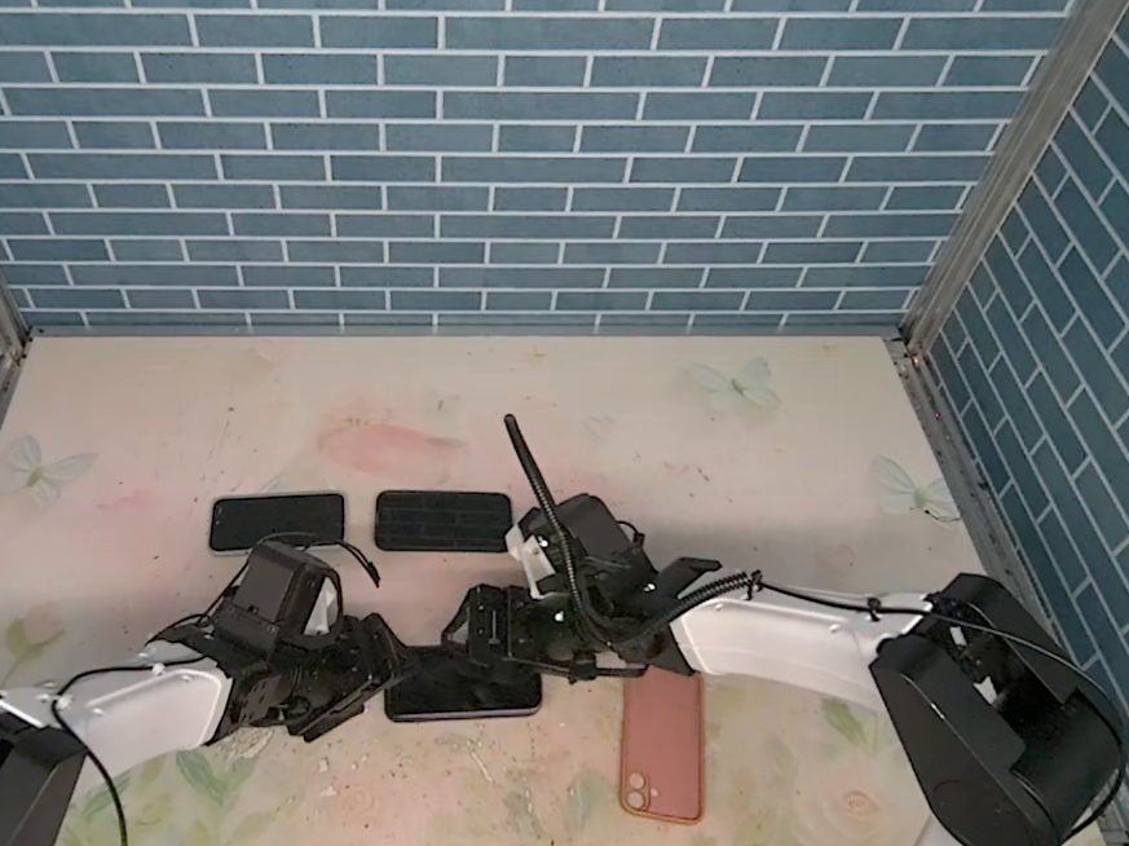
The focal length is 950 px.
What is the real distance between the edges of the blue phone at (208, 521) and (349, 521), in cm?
15.5
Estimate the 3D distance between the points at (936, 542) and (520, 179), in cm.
61.7
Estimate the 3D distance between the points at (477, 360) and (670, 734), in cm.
51.7
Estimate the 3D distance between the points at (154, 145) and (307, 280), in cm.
24.9
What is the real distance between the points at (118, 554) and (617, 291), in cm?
68.4
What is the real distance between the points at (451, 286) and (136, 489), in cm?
46.1
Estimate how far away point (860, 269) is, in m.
1.211
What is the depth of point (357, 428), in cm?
113.7
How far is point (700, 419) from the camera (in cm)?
115.7
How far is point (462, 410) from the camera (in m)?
1.159
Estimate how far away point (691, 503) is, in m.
1.078
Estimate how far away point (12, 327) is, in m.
1.246
